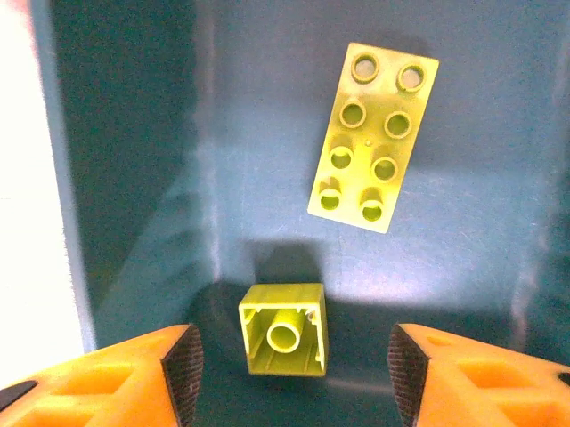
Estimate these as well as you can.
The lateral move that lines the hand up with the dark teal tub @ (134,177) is 5 cm to the left.
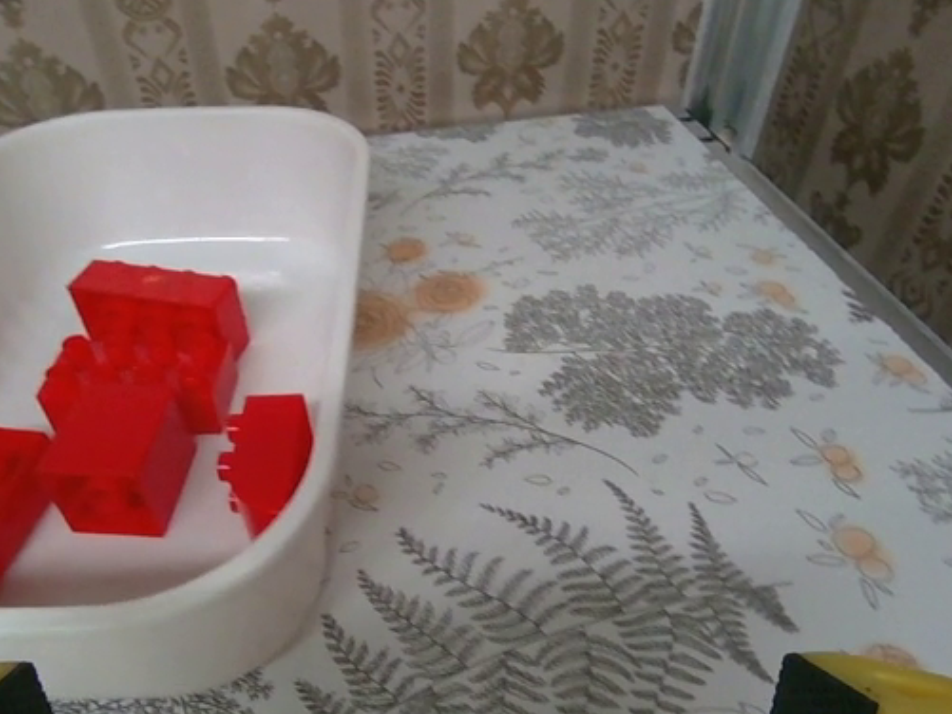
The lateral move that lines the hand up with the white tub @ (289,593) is 3 cm to the left.
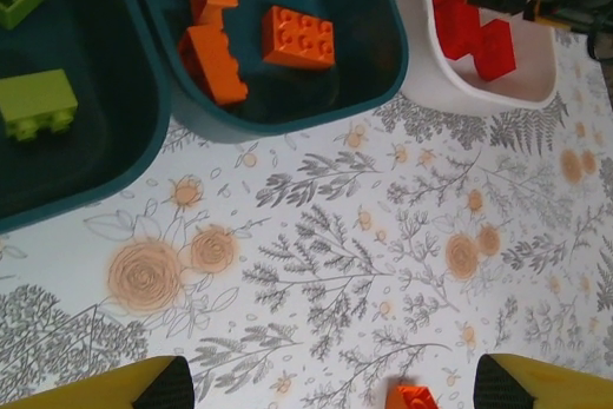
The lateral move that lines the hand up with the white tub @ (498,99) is 13 cm to the right.
